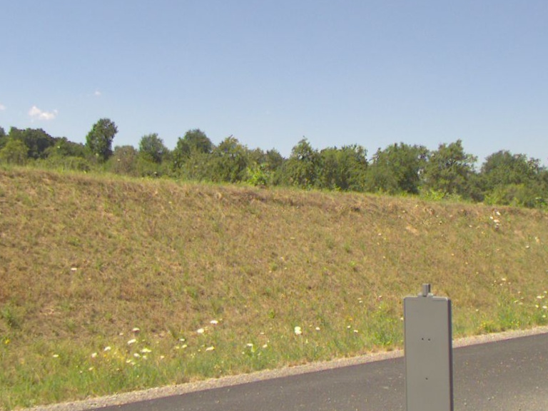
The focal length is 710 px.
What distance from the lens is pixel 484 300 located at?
61.1 feet

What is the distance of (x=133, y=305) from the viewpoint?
1175cm

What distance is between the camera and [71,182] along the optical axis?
14422 millimetres

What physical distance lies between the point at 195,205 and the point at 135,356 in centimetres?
663

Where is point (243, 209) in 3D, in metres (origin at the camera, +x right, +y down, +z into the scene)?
(-0.76, 0.10, 17.05)

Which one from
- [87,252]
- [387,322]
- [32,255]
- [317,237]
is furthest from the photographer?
[317,237]

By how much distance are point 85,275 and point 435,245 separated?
12.0m

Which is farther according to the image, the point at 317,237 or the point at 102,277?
the point at 317,237

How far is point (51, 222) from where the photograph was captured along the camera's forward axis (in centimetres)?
1276

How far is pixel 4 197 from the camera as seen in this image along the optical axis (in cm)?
1285

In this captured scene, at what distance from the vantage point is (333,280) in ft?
52.5

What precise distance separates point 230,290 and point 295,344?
236 centimetres

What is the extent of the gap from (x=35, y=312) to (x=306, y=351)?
13.5ft

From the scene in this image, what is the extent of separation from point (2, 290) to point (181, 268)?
12.7ft

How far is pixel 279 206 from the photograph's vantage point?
18176mm

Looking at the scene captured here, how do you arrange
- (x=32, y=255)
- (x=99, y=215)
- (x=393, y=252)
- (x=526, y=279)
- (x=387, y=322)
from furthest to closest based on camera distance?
1. (x=526, y=279)
2. (x=393, y=252)
3. (x=387, y=322)
4. (x=99, y=215)
5. (x=32, y=255)

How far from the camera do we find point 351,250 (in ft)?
58.8

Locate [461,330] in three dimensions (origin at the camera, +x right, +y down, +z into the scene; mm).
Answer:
(3535, 2308, 13745)

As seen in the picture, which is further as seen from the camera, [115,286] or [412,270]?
[412,270]

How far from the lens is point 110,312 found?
11.2m

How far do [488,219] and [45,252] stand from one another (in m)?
17.5

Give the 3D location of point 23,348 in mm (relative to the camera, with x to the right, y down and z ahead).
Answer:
(-3450, 1901, 9438)

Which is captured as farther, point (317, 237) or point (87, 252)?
point (317, 237)
